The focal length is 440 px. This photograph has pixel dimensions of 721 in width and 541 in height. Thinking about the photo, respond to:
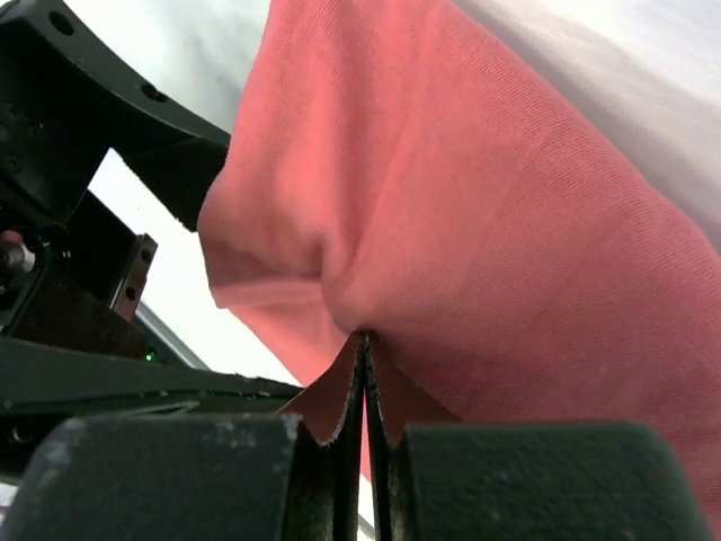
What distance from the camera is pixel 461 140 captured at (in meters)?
0.137

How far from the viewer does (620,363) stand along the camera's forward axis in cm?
13.8

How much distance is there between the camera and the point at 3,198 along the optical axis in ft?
0.446

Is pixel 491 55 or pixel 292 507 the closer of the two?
pixel 292 507

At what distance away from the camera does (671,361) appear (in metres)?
0.130

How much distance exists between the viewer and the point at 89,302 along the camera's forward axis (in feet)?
0.491

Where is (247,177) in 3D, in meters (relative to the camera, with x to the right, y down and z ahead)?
(-0.042, -0.034, 0.152)

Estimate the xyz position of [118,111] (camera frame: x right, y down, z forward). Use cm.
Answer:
(-8.9, -5.9, 15.6)

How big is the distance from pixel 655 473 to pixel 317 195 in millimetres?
140

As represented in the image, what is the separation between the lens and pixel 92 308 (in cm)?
15.1

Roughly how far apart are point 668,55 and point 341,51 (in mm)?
90

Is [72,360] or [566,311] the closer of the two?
[72,360]

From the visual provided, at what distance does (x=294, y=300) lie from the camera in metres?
0.185

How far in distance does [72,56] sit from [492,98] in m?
0.134

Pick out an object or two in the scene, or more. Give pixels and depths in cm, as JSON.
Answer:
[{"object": "red cloth", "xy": [484, 214], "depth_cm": 13.8}]

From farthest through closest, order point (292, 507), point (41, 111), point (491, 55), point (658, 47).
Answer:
point (41, 111), point (491, 55), point (658, 47), point (292, 507)

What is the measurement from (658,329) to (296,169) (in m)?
0.126

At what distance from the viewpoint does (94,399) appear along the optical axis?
0.342 ft
